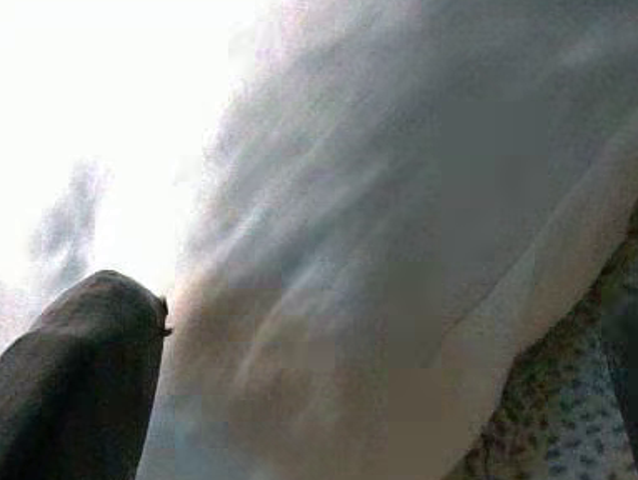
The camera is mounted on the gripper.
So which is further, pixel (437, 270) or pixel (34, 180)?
Pixel (34, 180)

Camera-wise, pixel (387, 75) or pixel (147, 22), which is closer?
Pixel (387, 75)

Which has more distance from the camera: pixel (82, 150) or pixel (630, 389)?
Pixel (82, 150)

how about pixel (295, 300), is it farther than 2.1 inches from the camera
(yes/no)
Yes

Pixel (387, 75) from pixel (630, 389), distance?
Around 2.8 inches

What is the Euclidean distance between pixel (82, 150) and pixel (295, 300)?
Around 2.5 inches

